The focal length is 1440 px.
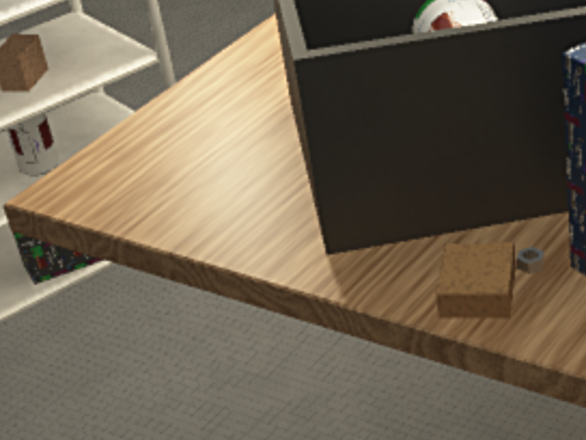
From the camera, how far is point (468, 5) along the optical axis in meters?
1.203

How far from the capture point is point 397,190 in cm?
111.4

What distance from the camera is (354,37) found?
4.323ft

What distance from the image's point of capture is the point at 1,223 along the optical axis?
2358mm

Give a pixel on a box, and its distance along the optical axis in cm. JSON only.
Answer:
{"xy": [477, 281], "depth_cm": 104.1}

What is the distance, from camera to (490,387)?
82.42 inches

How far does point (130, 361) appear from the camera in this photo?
2.278 metres

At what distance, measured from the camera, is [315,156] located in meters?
1.090
